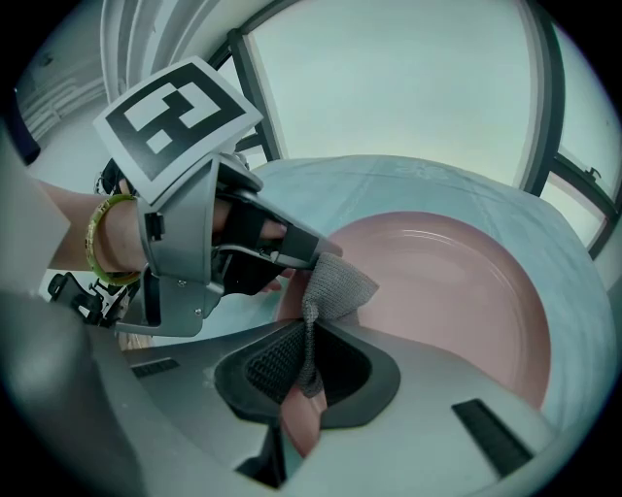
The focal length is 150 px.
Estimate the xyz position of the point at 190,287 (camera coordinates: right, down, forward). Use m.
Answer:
(-0.071, 0.024, 0.071)

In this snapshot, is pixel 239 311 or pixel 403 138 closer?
pixel 239 311

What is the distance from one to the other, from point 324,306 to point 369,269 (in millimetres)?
70

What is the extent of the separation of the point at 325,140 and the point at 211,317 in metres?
1.058

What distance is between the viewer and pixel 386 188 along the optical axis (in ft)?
0.905

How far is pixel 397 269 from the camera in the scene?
142 millimetres

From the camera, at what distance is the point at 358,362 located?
62 mm

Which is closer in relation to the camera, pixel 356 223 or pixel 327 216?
pixel 356 223

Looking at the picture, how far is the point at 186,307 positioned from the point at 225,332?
0.085 m

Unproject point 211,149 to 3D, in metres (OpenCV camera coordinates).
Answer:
(-0.041, -0.041, 0.048)

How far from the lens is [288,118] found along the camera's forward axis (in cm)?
82.8

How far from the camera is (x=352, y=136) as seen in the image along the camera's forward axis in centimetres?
72.3

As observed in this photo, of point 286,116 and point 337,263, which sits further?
point 286,116

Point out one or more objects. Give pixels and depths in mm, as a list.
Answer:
- grey cloth (334,288): 114 mm

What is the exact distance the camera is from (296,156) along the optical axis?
3.385 ft

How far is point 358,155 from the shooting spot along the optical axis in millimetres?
497

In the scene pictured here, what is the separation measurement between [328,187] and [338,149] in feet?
2.349

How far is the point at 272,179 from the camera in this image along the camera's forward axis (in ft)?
1.514
